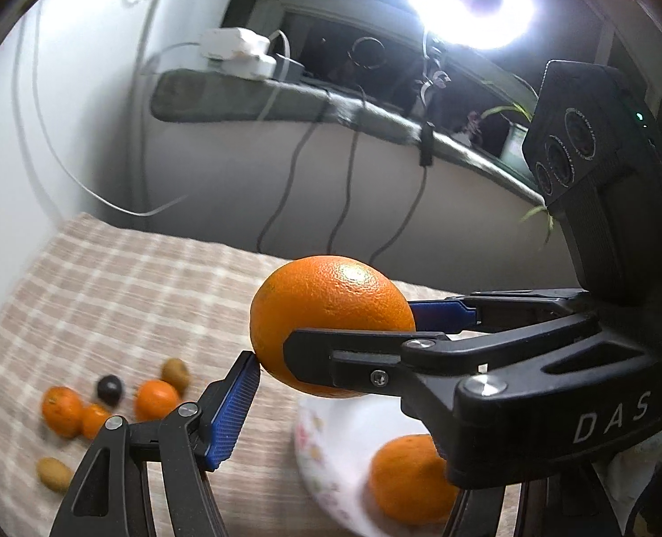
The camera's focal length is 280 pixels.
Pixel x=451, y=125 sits 37.7 inches from the camera.
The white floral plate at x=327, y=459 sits 6.1 inches from the camera.
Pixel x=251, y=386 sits 3.8 inches from the camera.
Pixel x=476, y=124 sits 34.3 inches from the camera.
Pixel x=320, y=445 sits 6.3 inches from the camera.
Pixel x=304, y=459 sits 5.5 inches from the camera.
